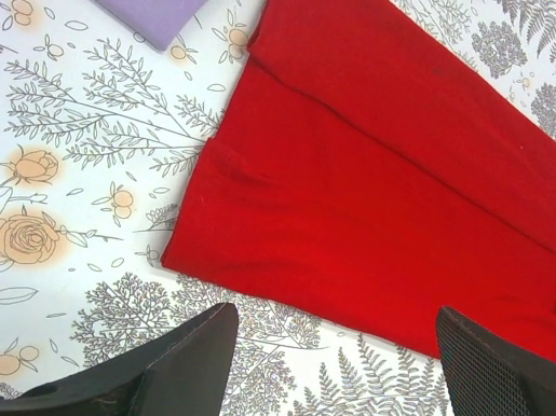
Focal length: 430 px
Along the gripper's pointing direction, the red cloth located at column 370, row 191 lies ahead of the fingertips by 169 millimeters.
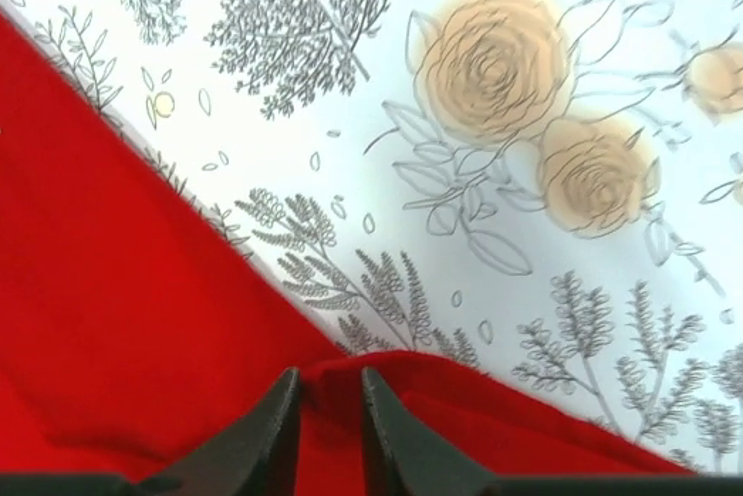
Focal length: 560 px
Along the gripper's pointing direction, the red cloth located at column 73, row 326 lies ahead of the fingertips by 37 millimeters.
